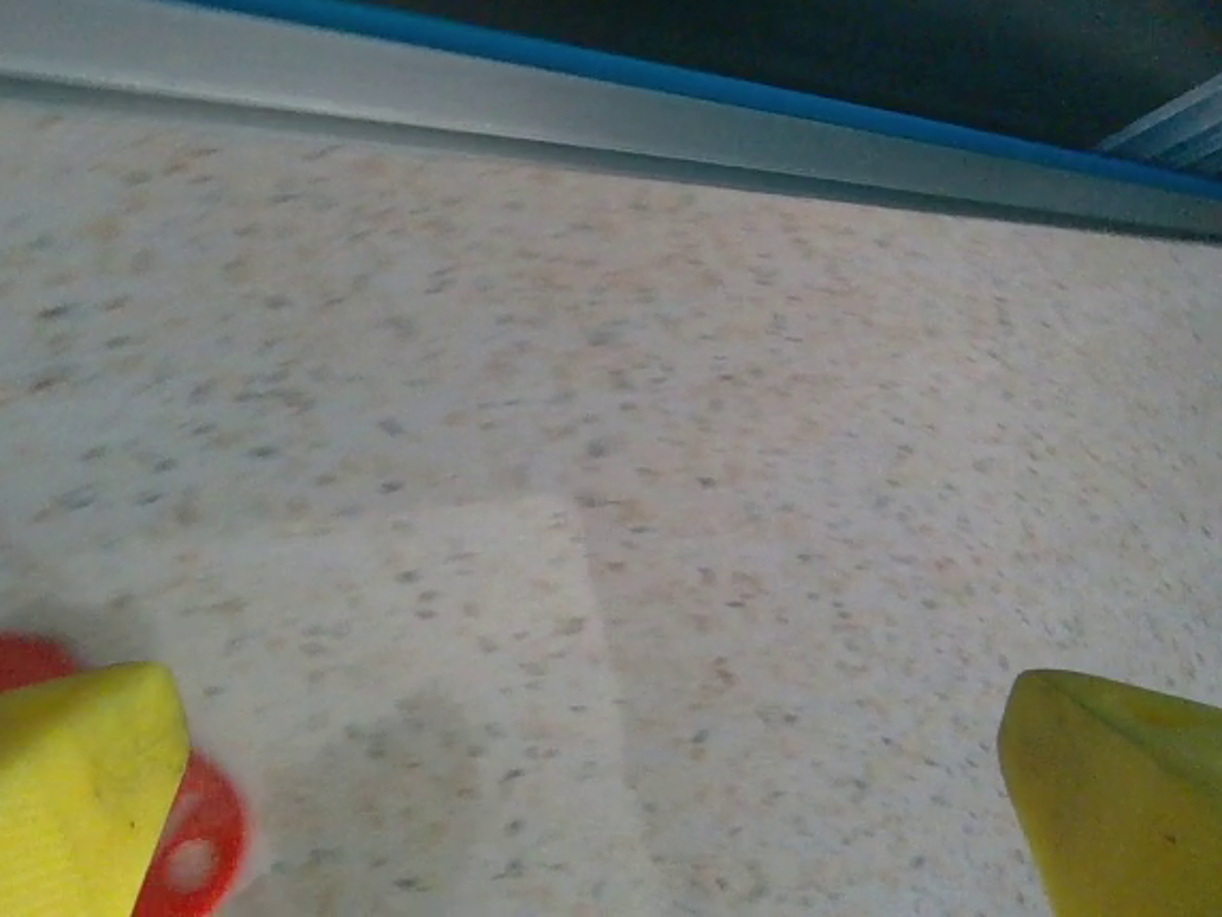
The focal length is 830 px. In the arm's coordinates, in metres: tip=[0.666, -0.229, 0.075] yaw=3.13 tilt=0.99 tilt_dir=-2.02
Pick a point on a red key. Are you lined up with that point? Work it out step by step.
Red key: at (7, 666)
Going straight down, the gripper lands at: (414, 717)
Gap right in the image ~ -0.057 m
Gap up in the image ~ 0.005 m
Image right, in the arm's axes = (cos(yaw), sin(yaw)) = (cos(3.13), sin(3.13)) = (-1.000, 0.012)
Image up, in the arm's axes = (-sin(yaw), cos(yaw)) = (-0.012, -1.000)
Move = gap right * image right + gap up * image up = -0.057 * (-1.000, 0.012) + 0.005 * (-0.012, -1.000) = (0.057, -0.006) m
New position = tip + move = (0.666, -0.229) + (0.057, -0.006) = (0.723, -0.235) m
Distance to move = sqrt(0.057**2 + (-0.006)**2) = 0.057 m
Lined up (within 0.02 m)? 0.057 >= 0.02, so no
